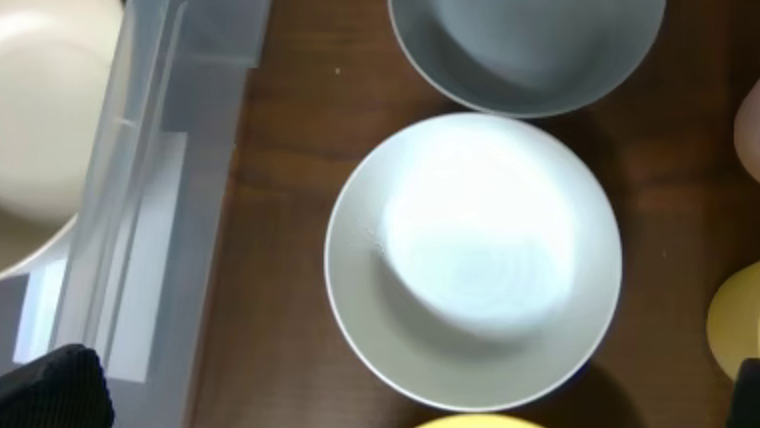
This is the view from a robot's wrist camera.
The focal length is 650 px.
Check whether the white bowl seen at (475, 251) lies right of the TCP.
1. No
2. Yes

2

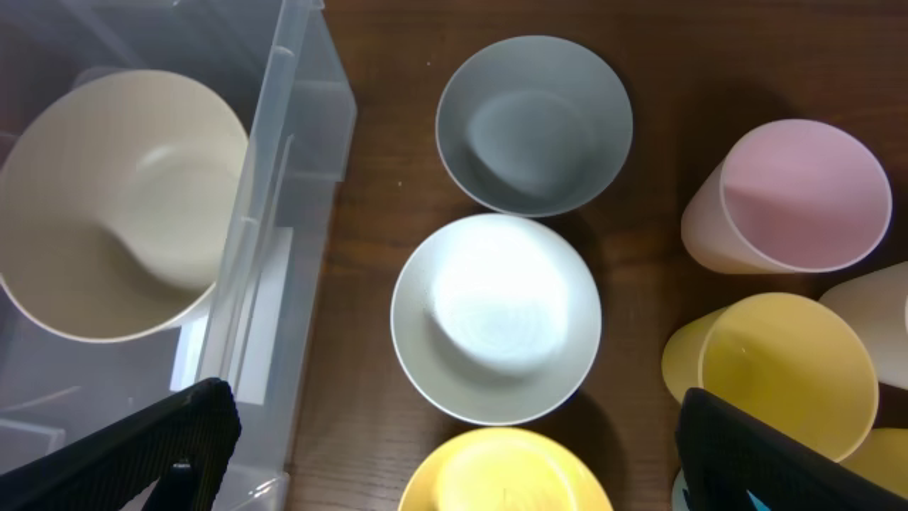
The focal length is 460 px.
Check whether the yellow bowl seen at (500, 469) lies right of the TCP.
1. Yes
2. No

1

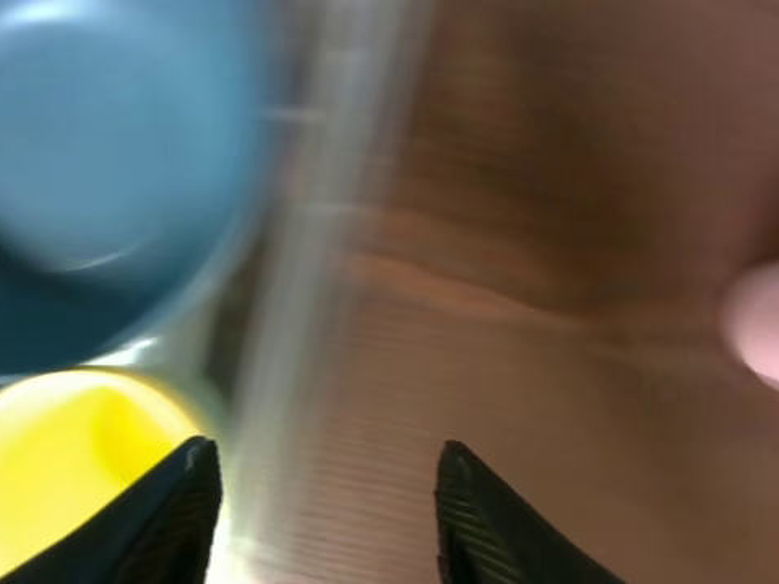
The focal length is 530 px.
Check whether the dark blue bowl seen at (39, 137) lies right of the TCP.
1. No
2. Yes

1

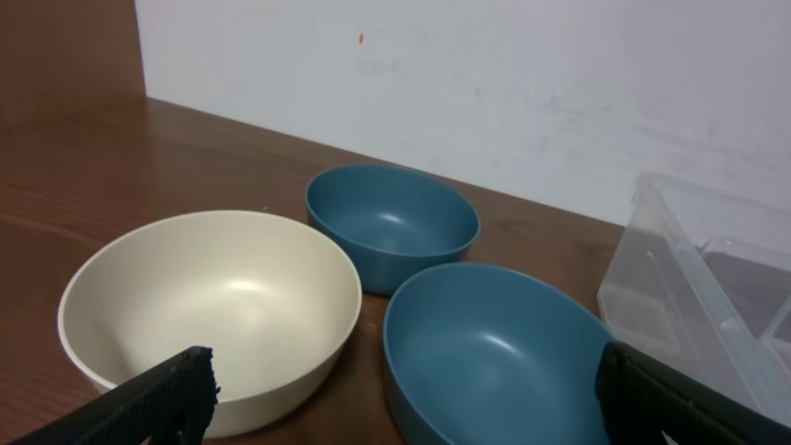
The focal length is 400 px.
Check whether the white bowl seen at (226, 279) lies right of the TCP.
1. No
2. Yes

1

